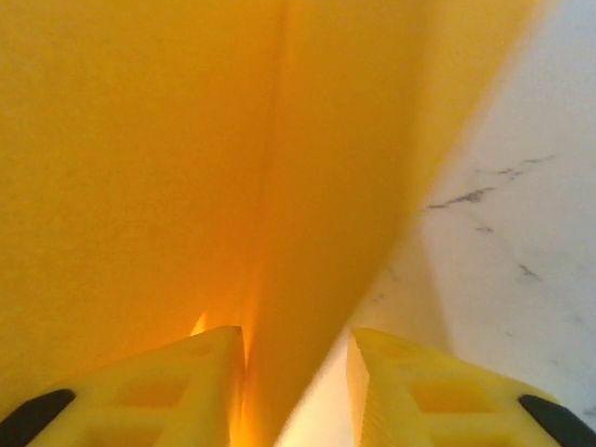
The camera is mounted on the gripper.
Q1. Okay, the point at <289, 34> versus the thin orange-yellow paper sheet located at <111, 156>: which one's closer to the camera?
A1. The thin orange-yellow paper sheet located at <111, 156>.

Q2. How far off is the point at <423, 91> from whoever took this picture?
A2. 8.4cm.

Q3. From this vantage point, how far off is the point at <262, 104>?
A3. 10.9cm.

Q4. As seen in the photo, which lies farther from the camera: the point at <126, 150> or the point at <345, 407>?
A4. The point at <345, 407>.

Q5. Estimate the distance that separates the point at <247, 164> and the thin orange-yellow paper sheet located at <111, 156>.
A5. 3.8cm.

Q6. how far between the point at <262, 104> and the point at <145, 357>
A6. 6.7cm.

